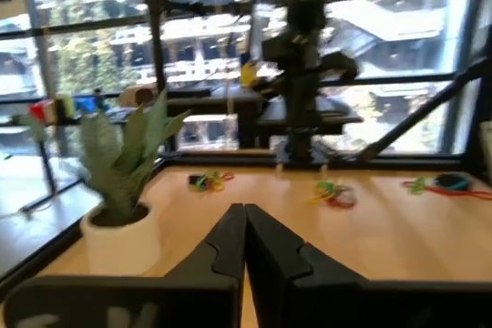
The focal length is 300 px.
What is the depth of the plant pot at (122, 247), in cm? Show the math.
Physical span ~ 9.4 cm
Edges: (85, 241), (158, 238)
Span in the image = sqrt((158 - 85)**2 + (241 - 238)**2) = 73 px
Distance = focal length * physical span / span in the image = 300 * 9.4 / 73 = 38.6 cm
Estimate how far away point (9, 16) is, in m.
3.47
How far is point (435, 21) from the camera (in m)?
2.37
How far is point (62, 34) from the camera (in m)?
3.39
